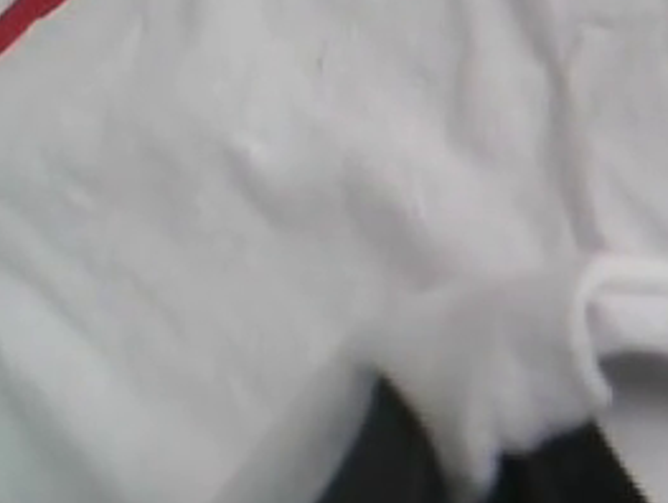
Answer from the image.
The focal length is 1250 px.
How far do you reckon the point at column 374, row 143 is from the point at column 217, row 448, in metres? approx. 0.088 metres
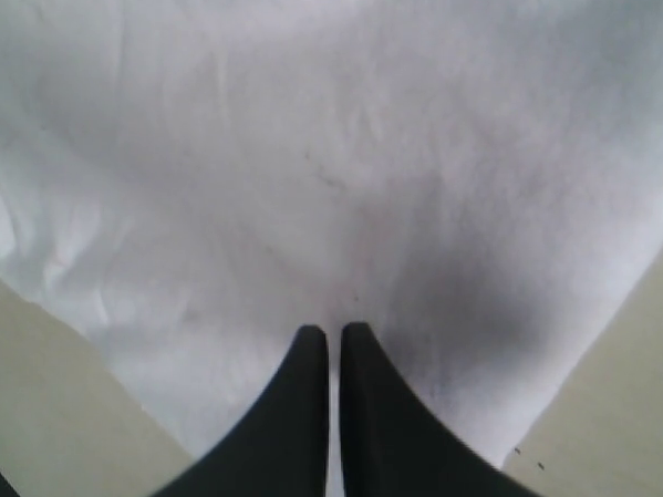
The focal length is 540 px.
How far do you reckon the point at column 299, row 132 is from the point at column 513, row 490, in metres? approx. 0.135 metres
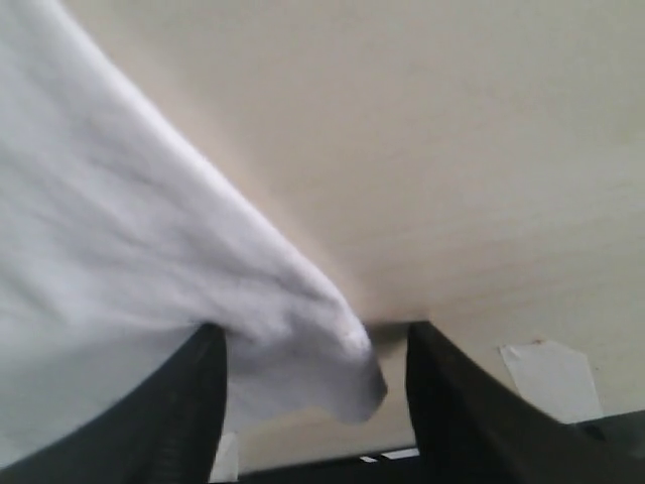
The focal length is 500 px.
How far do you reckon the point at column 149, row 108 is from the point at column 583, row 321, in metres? approx. 0.105 metres
